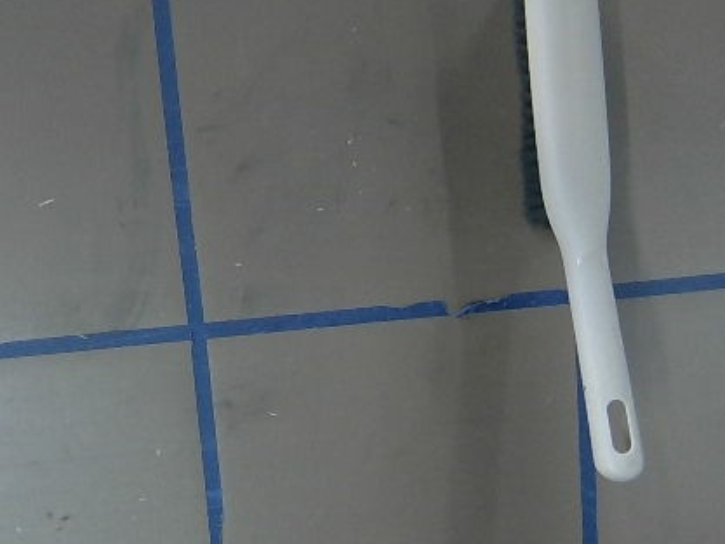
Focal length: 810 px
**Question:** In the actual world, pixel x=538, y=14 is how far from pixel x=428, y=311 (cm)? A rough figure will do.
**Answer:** 18cm

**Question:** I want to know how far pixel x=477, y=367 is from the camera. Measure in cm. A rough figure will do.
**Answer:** 51cm

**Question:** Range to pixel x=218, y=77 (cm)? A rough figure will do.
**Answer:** 47cm

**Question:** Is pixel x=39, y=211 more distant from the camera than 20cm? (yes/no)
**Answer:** yes

